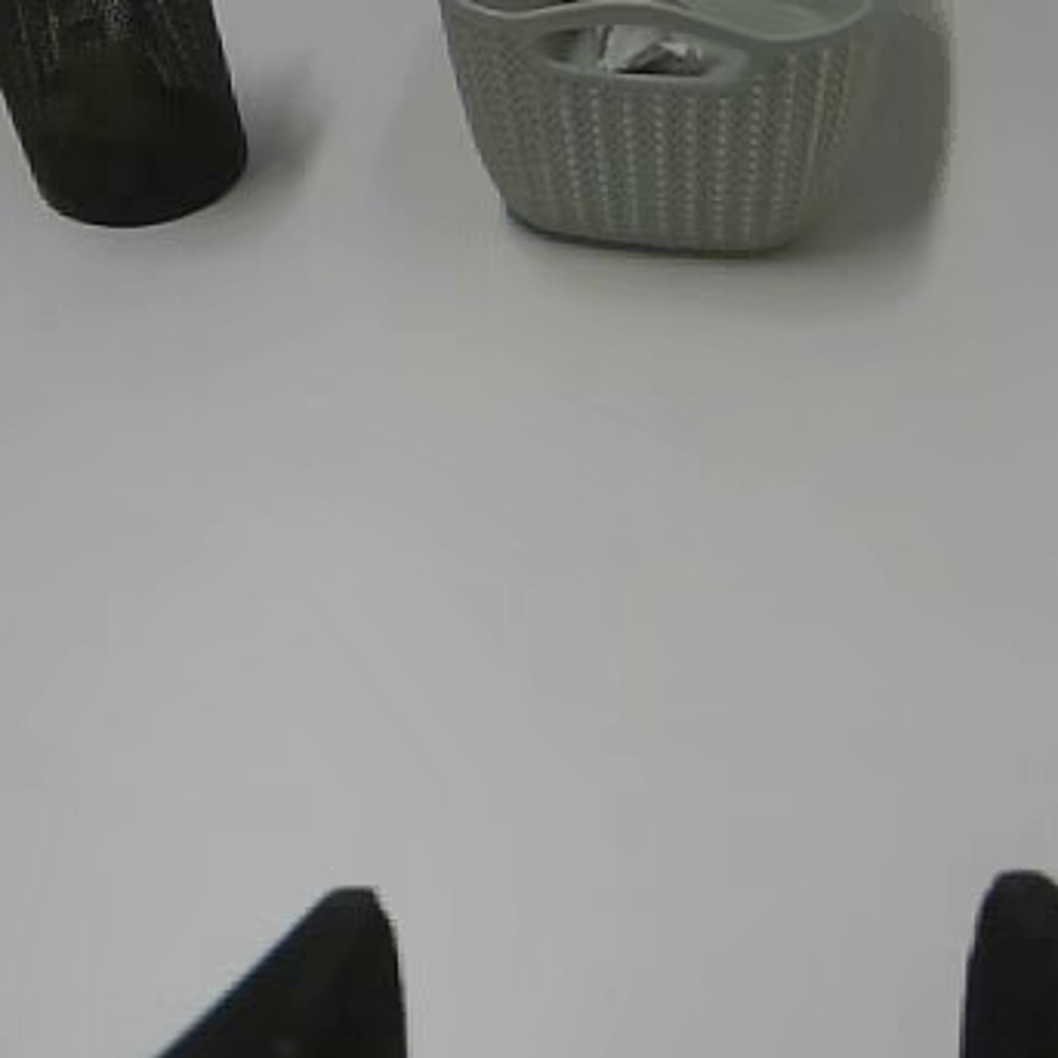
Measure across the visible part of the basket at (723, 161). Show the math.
True size ≈ 13.0 cm
Edges: (470, 126), (859, 126)
Size in the image = 859 - 470 = 389 px
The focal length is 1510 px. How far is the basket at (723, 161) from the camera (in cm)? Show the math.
Distance from the camera = focal length × true size / size in the image = 1510 × 13.0 / 389 = 50.5 cm
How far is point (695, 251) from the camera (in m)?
0.535
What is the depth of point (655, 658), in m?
0.418
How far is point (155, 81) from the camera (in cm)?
51.6
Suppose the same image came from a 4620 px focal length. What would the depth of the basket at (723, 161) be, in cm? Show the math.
Distance from the camera = focal length × true size / size in the image = 4620 × 13.0 / 389 = 154.4 cm
